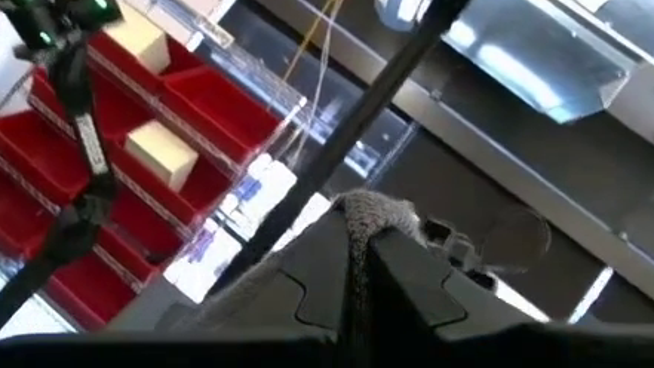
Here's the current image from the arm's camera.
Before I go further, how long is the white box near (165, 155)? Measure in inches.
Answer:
Roughly 14.3 inches
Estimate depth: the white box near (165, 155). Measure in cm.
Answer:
Roughly 247.3 centimetres
